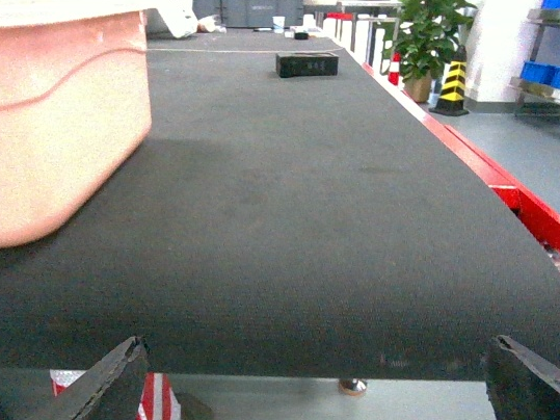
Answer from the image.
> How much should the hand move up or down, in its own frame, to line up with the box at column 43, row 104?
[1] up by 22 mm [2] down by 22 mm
1
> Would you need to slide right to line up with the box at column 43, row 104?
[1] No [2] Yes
1
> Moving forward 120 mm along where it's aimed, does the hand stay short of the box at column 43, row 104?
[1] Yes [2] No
1
